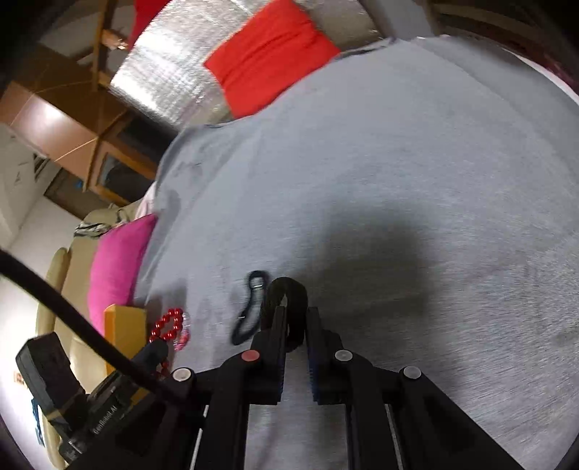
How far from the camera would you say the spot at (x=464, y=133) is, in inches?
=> 4.9 inches, roughly.
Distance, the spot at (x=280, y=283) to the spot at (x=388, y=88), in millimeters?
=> 268 millimeters
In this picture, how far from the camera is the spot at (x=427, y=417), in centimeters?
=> The depth is 4.4 centimeters.
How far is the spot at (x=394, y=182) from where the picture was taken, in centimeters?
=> About 15.3 centimeters.
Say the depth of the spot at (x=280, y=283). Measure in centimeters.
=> 13.4 centimeters from the camera.
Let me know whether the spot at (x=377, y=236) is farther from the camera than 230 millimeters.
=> No.
